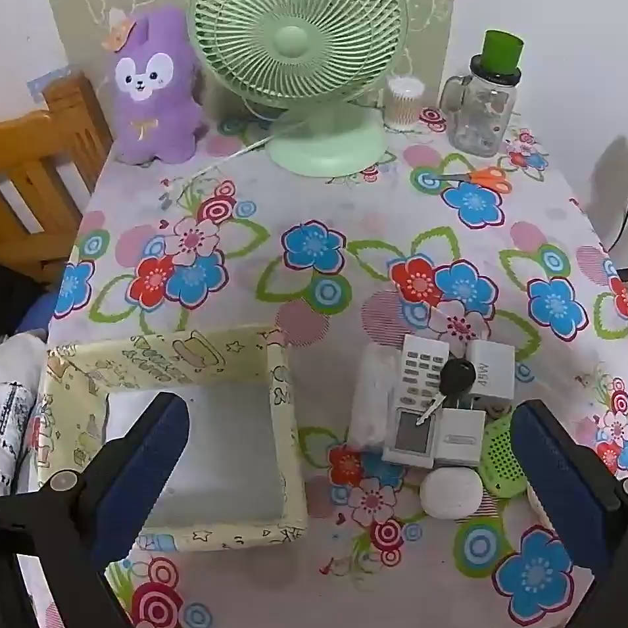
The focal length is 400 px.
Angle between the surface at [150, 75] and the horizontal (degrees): 57
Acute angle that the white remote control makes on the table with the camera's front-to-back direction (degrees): 18
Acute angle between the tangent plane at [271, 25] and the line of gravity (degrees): 2
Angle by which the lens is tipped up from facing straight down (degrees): 30
